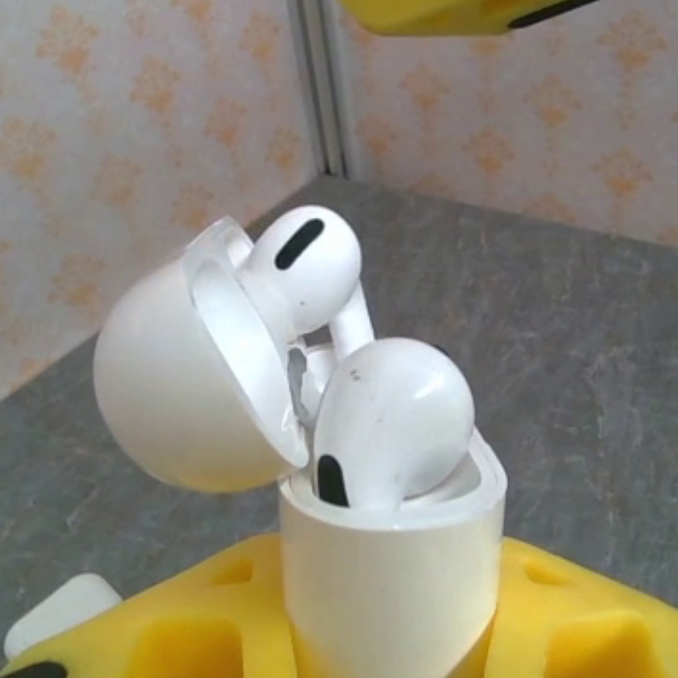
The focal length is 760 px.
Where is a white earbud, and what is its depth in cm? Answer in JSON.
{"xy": [395, 418], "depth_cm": 6.7}
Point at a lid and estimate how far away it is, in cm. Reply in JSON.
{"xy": [194, 399], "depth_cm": 5.8}
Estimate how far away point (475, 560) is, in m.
0.064
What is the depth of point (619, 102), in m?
0.676
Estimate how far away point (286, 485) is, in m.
0.067
